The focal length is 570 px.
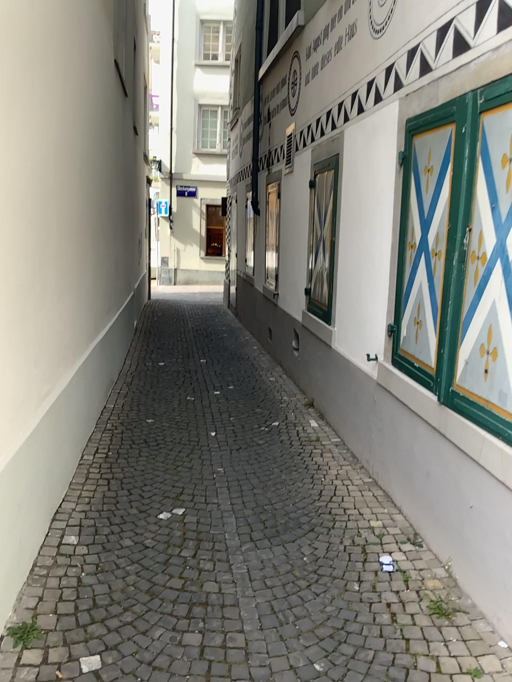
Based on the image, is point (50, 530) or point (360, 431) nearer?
point (50, 530)

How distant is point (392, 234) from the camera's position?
3613mm

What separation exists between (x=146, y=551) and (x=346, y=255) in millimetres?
2763

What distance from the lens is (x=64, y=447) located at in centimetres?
359

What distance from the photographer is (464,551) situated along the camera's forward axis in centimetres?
268

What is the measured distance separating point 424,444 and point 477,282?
3.30 ft

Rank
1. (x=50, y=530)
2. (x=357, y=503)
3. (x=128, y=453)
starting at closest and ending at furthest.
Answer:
(x=50, y=530), (x=357, y=503), (x=128, y=453)

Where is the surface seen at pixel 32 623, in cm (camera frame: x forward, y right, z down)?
(240, -94, 123)

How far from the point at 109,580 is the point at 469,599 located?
1.71 meters

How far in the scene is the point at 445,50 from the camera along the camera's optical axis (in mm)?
2875

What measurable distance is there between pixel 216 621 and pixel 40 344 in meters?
1.59

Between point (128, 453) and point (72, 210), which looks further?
point (128, 453)

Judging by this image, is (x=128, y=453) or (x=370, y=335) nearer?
(x=370, y=335)

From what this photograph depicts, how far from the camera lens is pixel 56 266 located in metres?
3.32

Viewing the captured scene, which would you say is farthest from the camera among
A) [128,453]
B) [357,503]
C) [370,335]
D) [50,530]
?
[128,453]

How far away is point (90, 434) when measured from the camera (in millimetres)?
4652

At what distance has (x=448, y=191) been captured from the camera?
286 centimetres

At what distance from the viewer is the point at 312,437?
4.94 metres

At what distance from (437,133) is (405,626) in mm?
2412

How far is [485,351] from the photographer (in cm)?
258

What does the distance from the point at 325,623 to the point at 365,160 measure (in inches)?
120

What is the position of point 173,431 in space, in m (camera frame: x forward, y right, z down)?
(5.00, -0.72, 0.87)

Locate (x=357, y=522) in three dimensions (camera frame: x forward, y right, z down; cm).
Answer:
(342, 62, 114)
